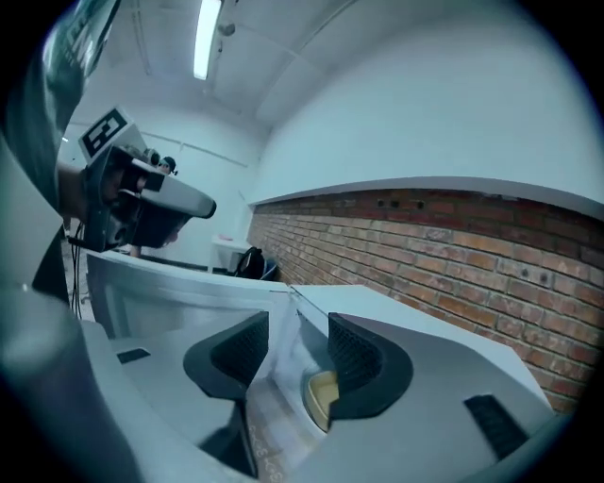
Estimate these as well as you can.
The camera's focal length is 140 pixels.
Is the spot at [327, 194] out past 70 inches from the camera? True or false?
False
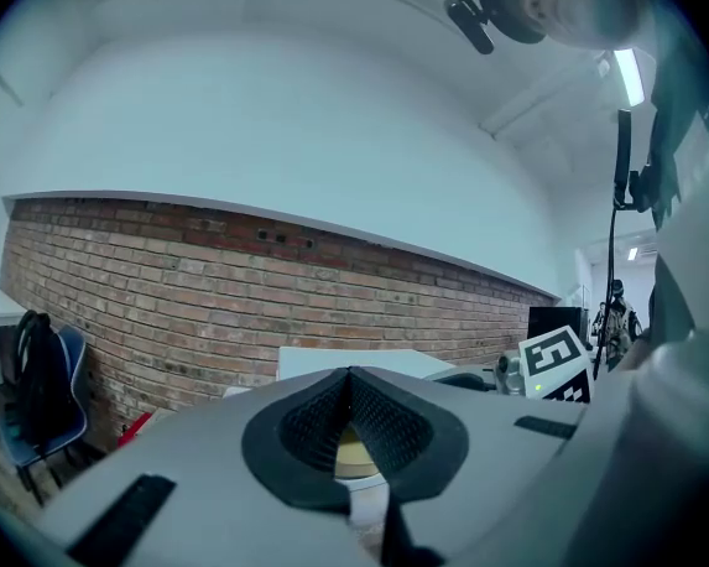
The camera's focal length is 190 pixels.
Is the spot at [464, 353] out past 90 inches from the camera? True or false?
False
